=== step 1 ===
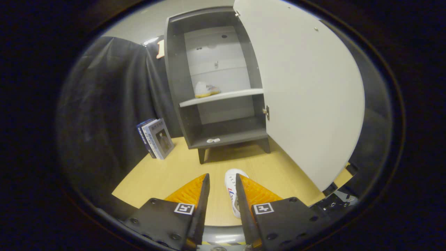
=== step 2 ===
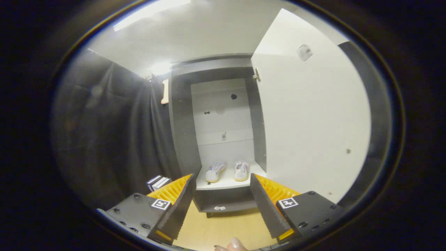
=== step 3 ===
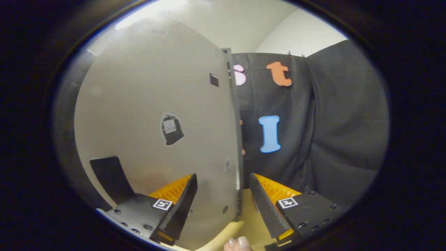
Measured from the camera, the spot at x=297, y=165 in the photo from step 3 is 80 centimetres away.
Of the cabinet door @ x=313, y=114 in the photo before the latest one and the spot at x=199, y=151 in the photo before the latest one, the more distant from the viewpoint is the spot at x=199, y=151 in the photo before the latest one.
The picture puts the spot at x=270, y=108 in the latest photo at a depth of 80 centimetres.
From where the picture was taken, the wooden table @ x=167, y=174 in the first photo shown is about 48 centimetres away.
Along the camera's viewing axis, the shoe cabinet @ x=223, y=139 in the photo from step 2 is 70 centimetres out.
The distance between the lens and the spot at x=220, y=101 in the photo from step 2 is 69 centimetres.
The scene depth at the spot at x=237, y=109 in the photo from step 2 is 69 centimetres.
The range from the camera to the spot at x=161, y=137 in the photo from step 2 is 85 centimetres.
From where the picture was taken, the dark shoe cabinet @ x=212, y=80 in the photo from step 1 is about 63 centimetres away.
